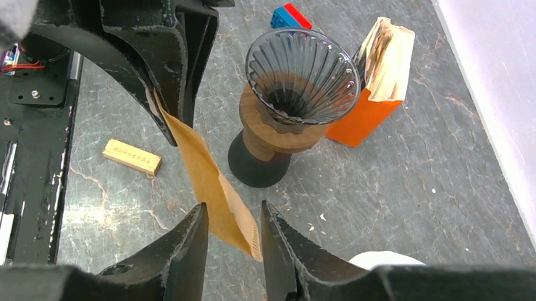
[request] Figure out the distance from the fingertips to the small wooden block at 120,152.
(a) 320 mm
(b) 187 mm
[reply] (a) 320 mm
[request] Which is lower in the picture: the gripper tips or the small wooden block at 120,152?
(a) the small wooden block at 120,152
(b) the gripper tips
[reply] (b) the gripper tips
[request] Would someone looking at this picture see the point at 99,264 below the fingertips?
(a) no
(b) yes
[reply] (b) yes
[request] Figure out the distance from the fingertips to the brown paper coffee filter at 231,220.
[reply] 7 mm
